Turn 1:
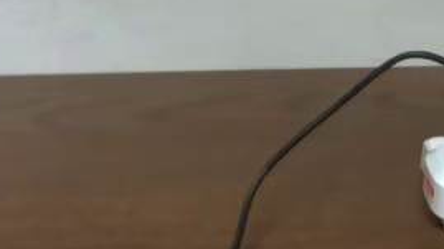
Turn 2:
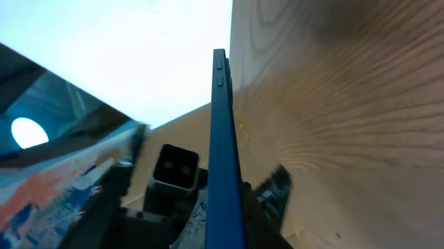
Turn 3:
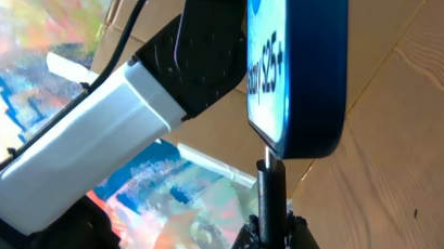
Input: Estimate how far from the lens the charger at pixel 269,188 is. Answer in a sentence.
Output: The estimated depth of the charger at pixel 269,188 from the camera is 3.3 inches.
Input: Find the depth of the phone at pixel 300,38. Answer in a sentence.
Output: The photo places the phone at pixel 300,38 at a depth of 1.9 inches.
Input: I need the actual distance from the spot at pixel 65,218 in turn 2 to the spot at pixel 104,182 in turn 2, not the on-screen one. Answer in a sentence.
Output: The vector from the spot at pixel 65,218 in turn 2 to the spot at pixel 104,182 in turn 2 has a length of 38.9 inches.
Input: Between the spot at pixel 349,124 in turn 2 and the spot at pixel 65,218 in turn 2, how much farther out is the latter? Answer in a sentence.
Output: Compared with the spot at pixel 349,124 in turn 2, the spot at pixel 65,218 in turn 2 is farther from the lens by 24.0 inches.
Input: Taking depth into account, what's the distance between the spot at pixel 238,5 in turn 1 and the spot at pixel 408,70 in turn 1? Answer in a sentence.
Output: The distance from the spot at pixel 238,5 in turn 1 to the spot at pixel 408,70 in turn 1 is 7.9 inches.
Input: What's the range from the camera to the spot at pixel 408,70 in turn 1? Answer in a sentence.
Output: Looking through the camera, the spot at pixel 408,70 in turn 1 is about 23.0 inches away.
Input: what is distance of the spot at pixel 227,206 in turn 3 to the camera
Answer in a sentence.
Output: The spot at pixel 227,206 in turn 3 sits 43.0 inches from the camera.
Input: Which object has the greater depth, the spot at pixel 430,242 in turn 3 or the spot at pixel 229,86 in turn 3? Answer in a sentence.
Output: Ranking the spot at pixel 430,242 in turn 3 and the spot at pixel 229,86 in turn 3 by depth, the farther comes out as the spot at pixel 430,242 in turn 3.
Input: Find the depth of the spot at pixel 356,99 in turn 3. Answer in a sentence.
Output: The spot at pixel 356,99 in turn 3 lies at roughly 31.9 inches from the camera.
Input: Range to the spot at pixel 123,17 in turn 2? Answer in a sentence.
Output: The spot at pixel 123,17 in turn 2 lies at roughly 13.8 inches from the camera.
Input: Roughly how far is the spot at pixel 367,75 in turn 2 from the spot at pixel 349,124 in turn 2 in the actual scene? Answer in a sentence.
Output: The actual distance between the spot at pixel 367,75 in turn 2 and the spot at pixel 349,124 in turn 2 is close to 3.0 inches.
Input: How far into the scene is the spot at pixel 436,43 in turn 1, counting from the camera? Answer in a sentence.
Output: The estimated depth of the spot at pixel 436,43 in turn 1 from the camera is 22.8 inches.
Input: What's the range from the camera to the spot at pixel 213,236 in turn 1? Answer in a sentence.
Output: The z-distance from the camera to the spot at pixel 213,236 in turn 1 is 14.7 inches.
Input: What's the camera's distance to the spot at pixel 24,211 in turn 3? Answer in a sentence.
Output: Along the camera's viewing axis, the spot at pixel 24,211 in turn 3 is 11.3 inches out.
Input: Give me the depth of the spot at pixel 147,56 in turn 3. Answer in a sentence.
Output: The range from the camera to the spot at pixel 147,56 in turn 3 is 9.1 inches.
